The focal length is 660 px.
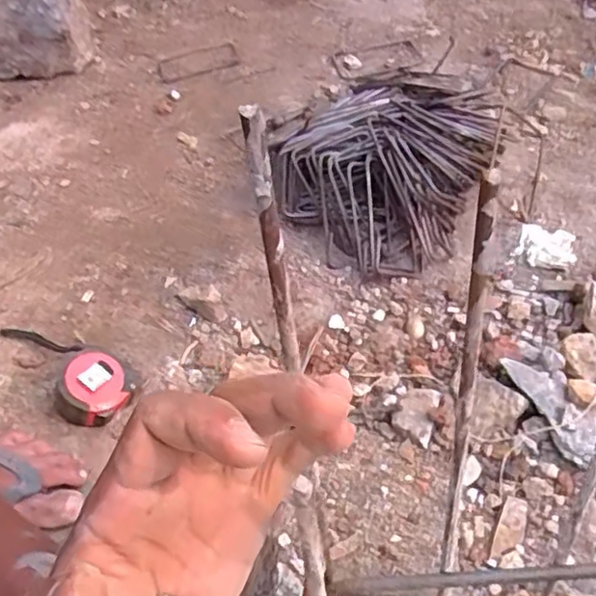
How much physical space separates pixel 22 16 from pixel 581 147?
35.67 inches

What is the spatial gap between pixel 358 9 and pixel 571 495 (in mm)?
933

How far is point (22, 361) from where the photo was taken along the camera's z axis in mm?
733

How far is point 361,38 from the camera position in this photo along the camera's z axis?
3.742 ft

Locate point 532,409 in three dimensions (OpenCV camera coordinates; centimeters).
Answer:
(24.2, 11.5, 67.5)

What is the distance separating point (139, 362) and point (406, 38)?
738 mm

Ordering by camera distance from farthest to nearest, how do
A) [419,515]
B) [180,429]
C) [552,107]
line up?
[552,107] > [419,515] > [180,429]

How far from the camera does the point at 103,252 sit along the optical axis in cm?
84.4

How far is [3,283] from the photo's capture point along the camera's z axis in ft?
2.694

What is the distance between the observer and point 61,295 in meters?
0.800

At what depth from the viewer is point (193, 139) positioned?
3.231 ft

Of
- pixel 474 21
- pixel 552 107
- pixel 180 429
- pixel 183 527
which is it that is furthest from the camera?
pixel 474 21

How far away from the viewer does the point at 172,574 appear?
26.0cm

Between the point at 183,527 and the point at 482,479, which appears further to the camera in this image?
the point at 482,479

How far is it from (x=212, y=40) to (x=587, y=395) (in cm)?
90.1

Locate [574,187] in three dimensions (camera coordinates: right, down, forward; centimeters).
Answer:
(36.7, -14.7, 86.4)

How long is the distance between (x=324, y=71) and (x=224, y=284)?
0.476 metres

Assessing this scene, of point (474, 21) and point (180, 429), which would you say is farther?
point (474, 21)

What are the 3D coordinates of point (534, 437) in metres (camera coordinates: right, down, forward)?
(0.239, 0.140, 0.661)

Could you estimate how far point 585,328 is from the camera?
700 mm

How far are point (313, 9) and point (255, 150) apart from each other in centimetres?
106.9

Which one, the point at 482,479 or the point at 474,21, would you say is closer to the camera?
the point at 482,479

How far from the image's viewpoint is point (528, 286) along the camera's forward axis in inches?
30.30
